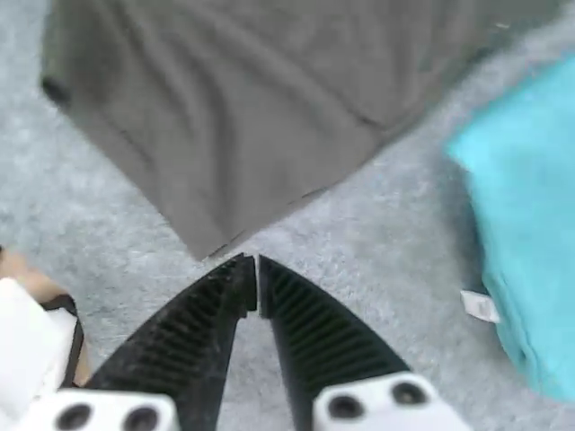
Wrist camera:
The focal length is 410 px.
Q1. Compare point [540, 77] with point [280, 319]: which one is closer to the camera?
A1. point [280, 319]

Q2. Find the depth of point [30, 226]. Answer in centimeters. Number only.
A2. 18.7

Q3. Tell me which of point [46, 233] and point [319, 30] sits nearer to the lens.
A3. point [319, 30]

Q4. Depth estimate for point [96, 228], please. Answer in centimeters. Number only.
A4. 18.9

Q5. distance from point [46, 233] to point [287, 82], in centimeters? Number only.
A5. 12.9

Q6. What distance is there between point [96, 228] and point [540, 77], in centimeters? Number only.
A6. 20.2

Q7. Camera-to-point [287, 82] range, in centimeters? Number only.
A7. 16.6

